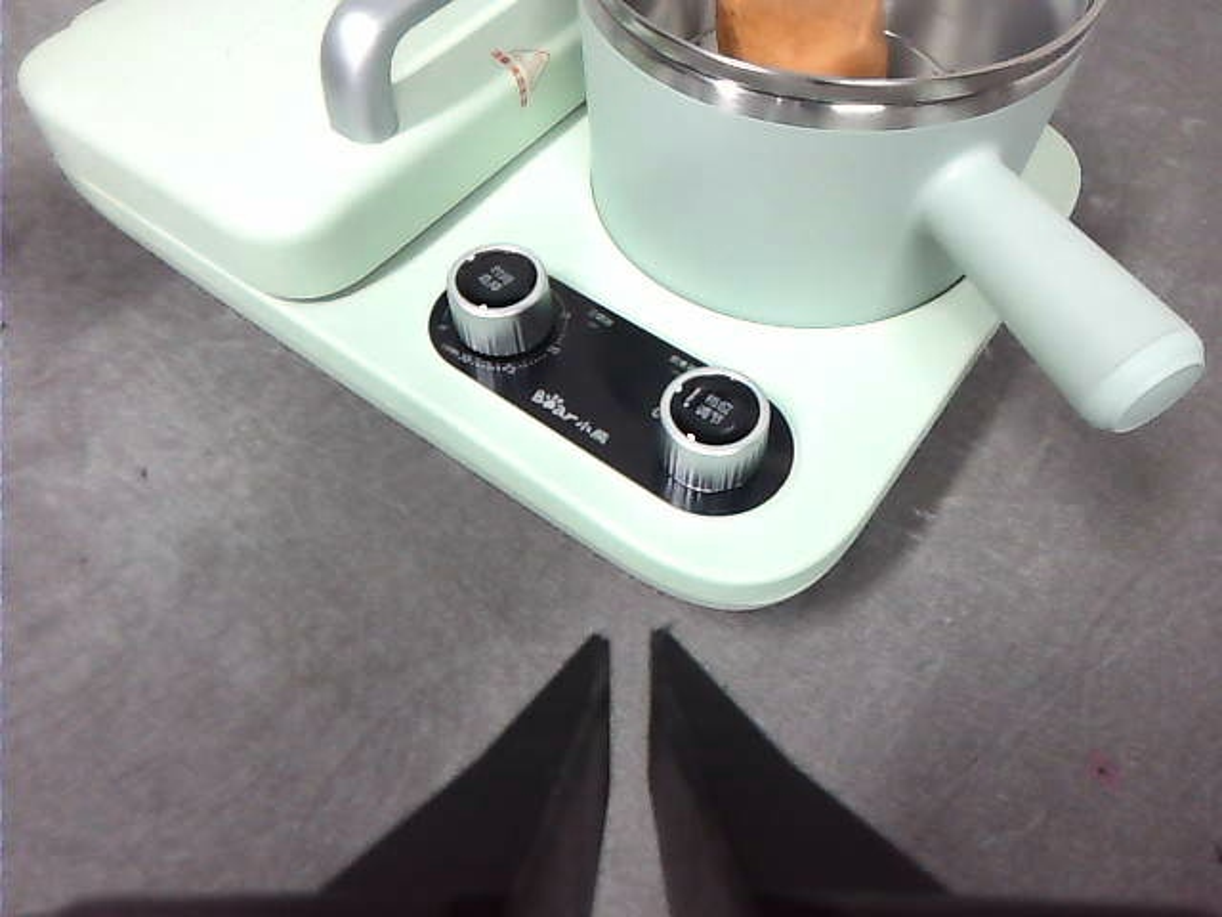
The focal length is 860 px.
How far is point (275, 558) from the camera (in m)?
0.31
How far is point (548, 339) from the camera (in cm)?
29.0
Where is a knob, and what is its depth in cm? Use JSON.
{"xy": [499, 291], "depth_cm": 27.7}
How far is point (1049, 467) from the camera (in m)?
0.33
